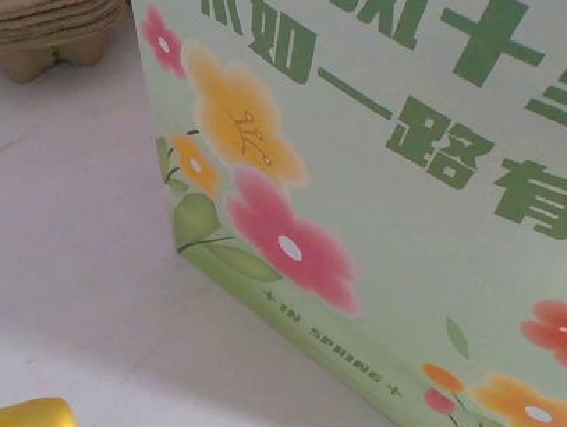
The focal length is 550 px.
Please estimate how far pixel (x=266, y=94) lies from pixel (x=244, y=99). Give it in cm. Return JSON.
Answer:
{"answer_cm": 1.2}
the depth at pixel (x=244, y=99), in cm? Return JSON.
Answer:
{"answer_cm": 16.4}
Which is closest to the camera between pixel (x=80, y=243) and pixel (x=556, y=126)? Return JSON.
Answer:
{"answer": "pixel (x=556, y=126)"}
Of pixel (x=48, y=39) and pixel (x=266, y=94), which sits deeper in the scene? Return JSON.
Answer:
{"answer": "pixel (x=48, y=39)"}
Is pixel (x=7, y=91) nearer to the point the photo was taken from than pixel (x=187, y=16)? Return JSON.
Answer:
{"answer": false}
